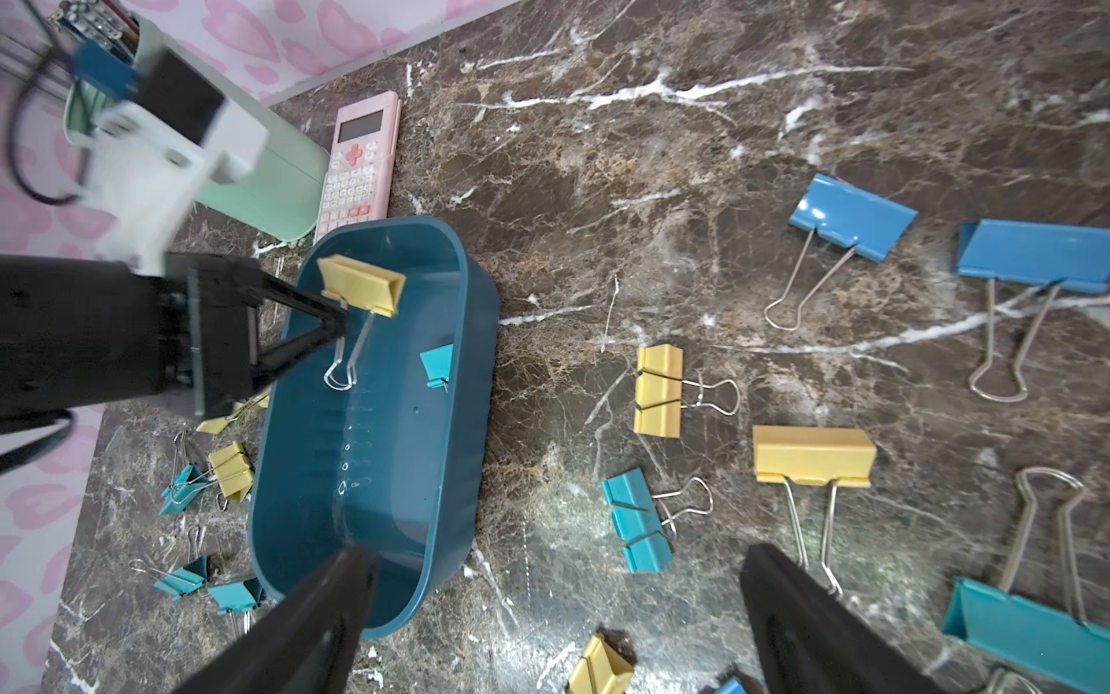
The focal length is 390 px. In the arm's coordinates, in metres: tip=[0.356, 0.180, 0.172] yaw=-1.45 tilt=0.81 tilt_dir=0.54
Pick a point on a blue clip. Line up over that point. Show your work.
Blue clip: at (649, 555)
Going straight down, the gripper lands at: (652, 505)
Gap right in the image ≈ -0.001 m
Gap up in the image ≈ -0.023 m
Image right, in the arm's axes = (cos(yaw), sin(yaw)) = (cos(-1.45), sin(-1.45)) = (0.121, -0.993)
Image up, in the arm's axes = (-sin(yaw), cos(yaw)) = (0.993, 0.121)
Move = gap right × image right + gap up × image up = -0.001 × (0.121, -0.993) + (-0.023) × (0.993, 0.121) = (-0.023, -0.002) m
New position = tip + move = (0.356, 0.180) + (-0.023, -0.002) = (0.333, 0.178) m
Length of the move = √((-0.023)² + (-0.002)²) = 0.023 m
Already lined up (within 0.02 m)? 0.023 ≥ 0.02, so no
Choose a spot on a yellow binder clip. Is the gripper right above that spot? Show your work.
Yellow binder clip: at (799, 454)
Going straight down, the gripper lands at: (652, 505)
Gap right in the image ≈ 0.077 m
Gap up in the image ≈ 0.028 m
Image right, in the arm's axes = (cos(yaw), sin(yaw)) = (cos(-1.45), sin(-1.45)) = (0.121, -0.993)
Image up, in the arm's axes = (-sin(yaw), cos(yaw)) = (0.993, 0.121)
Move = gap right × image right + gap up × image up = 0.077 × (0.121, -0.993) + 0.028 × (0.993, 0.121) = (0.037, -0.073) m
New position = tip + move = (0.356, 0.180) + (0.037, -0.073) = (0.393, 0.107) m
Length of the move = √(0.037² + (-0.073)²) = 0.082 m
Lined up (within 0.02 m)? 0.082 ≥ 0.02, so no
